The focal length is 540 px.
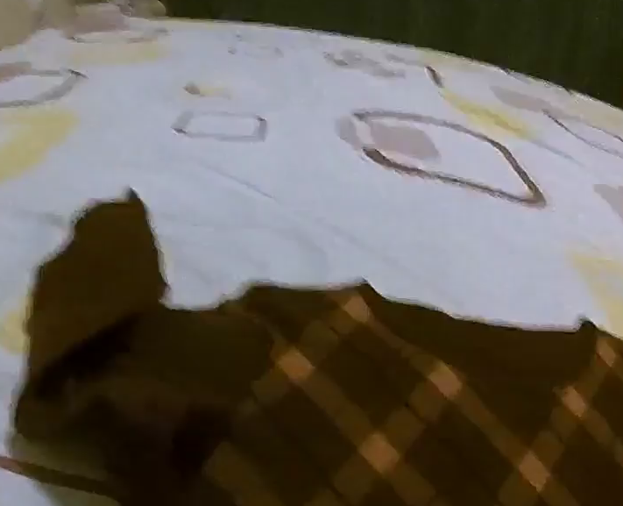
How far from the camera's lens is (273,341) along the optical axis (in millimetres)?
299

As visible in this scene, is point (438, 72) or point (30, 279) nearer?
point (30, 279)

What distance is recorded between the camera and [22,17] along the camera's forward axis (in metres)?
1.163

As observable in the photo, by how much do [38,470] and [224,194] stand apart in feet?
0.997

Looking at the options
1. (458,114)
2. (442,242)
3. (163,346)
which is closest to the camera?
(163,346)

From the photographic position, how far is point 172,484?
0.210 metres

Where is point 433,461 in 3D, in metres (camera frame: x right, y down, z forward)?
(0.063, 0.097, 0.245)

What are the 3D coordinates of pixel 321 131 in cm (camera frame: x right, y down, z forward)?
(1.7, -14.8, 64.7)

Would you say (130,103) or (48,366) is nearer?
(48,366)

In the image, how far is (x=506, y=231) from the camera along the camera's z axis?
497 millimetres

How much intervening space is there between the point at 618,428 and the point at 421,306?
15.4 centimetres

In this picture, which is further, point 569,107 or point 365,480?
point 569,107

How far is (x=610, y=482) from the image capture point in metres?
0.251

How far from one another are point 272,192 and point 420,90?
571 mm

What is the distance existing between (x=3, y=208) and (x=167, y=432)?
1.108 feet

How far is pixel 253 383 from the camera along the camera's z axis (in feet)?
0.886

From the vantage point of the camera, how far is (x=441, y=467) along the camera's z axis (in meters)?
0.242

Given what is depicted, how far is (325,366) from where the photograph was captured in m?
0.290

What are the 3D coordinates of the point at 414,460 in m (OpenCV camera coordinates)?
(0.053, 0.096, 0.243)

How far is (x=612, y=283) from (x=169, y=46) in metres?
0.970

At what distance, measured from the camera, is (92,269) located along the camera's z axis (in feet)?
1.027

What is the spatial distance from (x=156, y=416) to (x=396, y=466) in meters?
0.120

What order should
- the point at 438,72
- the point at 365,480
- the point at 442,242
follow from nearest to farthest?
1. the point at 365,480
2. the point at 442,242
3. the point at 438,72
